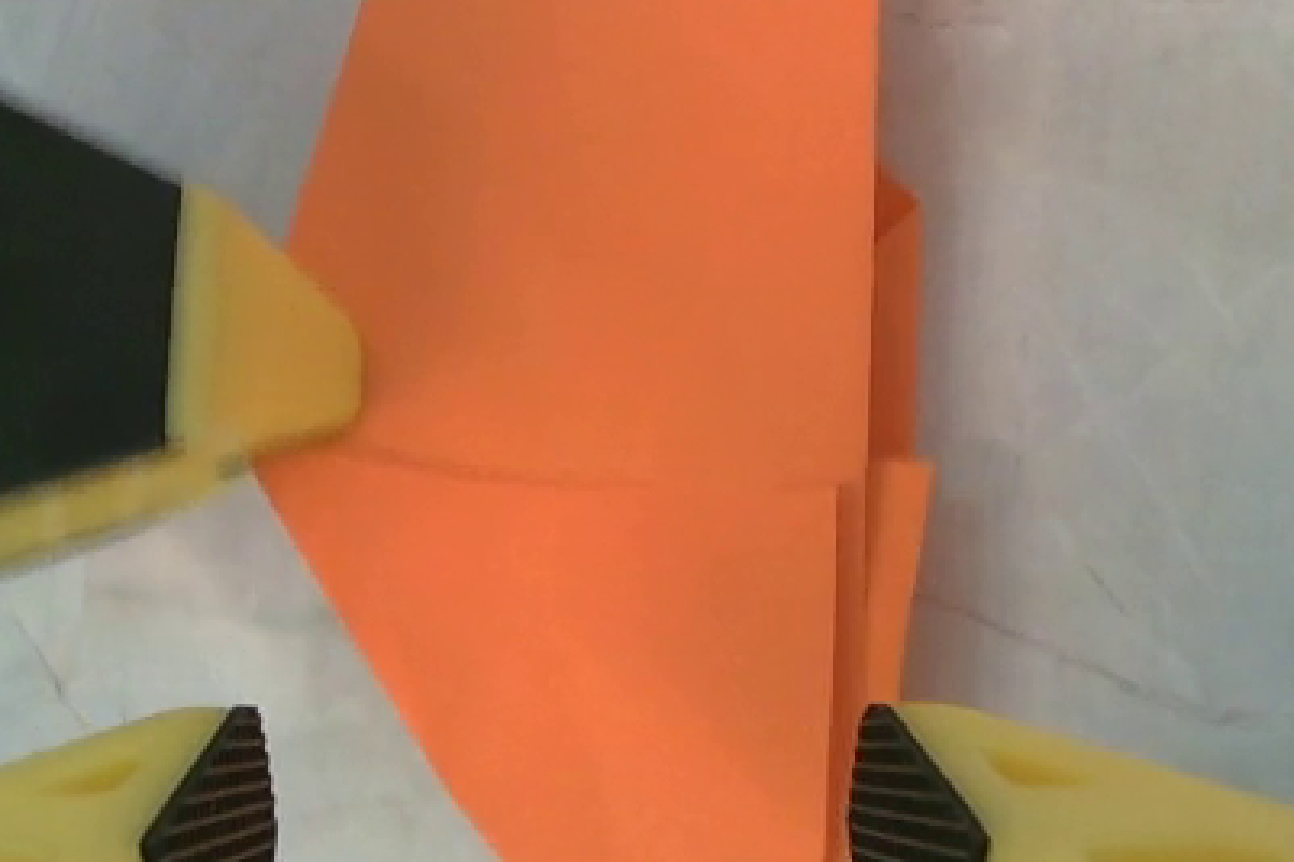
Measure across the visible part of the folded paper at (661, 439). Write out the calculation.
Actual size ≈ 9.5 cm
Edge pixels: (281, 456), (916, 429)
Size in pixels = sqrt((916 - 281)^2 + (456 - 429)^2) = 636 px
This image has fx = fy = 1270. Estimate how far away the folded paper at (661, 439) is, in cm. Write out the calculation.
Depth = focal length * actual size / size in pixels = 1270 * 9.5 / 636 = 19.0 cm
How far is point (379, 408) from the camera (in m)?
0.20
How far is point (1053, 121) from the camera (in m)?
0.18
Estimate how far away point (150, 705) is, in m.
0.23
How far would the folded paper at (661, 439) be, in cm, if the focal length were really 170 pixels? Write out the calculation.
Depth = focal length * actual size / size in pixels = 170 * 9.5 / 636 = 2.5 cm
